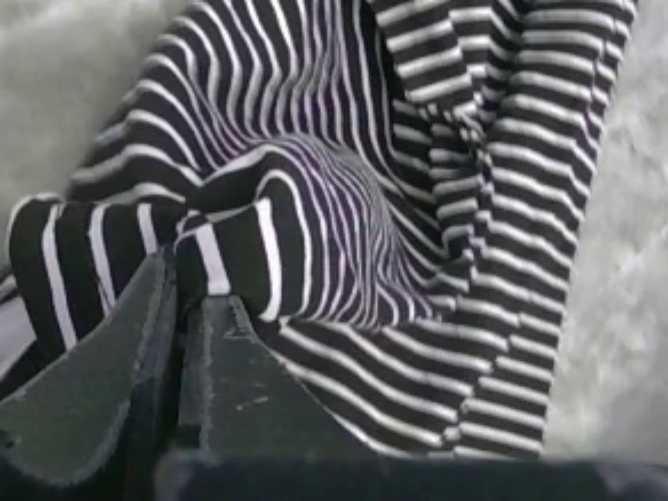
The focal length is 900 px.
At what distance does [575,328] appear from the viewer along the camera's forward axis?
413mm

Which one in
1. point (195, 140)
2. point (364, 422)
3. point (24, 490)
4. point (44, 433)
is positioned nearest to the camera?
point (24, 490)

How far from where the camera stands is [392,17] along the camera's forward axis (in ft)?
1.015

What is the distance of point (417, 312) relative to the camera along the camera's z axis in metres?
0.308

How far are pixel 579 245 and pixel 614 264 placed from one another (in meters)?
0.027

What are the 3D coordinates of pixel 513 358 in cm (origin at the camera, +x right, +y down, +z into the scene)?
(6.3, 3.7, 33.1)

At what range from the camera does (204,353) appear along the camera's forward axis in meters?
0.101

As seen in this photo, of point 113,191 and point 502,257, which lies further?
point 502,257

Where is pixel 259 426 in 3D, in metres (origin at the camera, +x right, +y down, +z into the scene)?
(-0.007, 0.016, 0.082)

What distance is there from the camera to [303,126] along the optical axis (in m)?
0.299

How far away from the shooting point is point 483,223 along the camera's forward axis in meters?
0.323

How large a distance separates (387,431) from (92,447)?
24.0cm

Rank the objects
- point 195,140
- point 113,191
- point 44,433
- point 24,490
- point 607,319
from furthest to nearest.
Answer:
point 607,319 → point 195,140 → point 113,191 → point 44,433 → point 24,490

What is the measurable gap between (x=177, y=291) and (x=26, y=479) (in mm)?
86

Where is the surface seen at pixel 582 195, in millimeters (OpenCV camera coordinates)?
(90, -21, 341)

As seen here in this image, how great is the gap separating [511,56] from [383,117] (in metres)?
0.059

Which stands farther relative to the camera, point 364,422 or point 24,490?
point 364,422

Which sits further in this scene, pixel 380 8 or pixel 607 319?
pixel 607 319

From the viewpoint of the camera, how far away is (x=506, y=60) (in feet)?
1.117

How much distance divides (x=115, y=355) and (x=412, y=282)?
8.57 inches

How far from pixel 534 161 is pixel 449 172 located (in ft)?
0.102

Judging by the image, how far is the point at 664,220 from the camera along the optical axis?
0.450 metres

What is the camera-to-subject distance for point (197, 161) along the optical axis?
0.820ft
